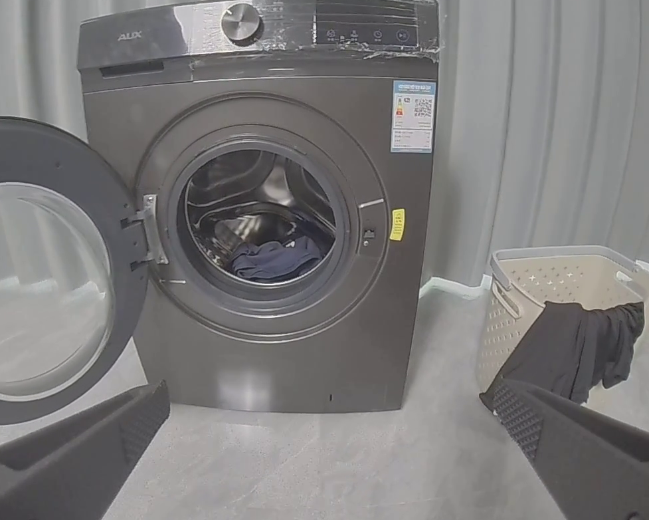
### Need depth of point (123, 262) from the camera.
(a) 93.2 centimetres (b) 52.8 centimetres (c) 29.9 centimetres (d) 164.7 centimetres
b

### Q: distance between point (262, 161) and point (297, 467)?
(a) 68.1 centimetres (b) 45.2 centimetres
a

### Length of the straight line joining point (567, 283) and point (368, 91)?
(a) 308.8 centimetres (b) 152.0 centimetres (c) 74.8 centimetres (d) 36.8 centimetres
c

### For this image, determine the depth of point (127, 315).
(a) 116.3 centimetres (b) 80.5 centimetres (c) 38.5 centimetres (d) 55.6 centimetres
d

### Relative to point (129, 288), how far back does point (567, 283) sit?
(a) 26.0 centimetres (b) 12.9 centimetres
a

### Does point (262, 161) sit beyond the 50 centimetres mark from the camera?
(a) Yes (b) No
a

